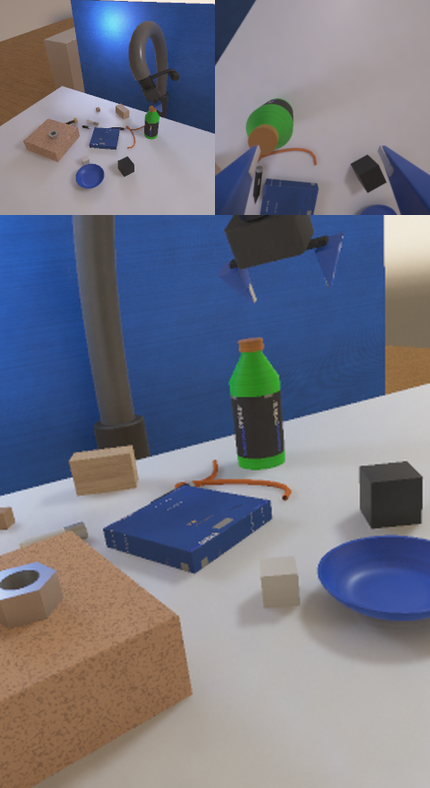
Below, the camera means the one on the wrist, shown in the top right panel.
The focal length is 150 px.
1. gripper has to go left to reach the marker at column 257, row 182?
yes
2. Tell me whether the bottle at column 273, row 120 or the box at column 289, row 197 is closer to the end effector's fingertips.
the bottle
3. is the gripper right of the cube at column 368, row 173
no
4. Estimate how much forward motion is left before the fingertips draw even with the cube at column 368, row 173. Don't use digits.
nine centimetres
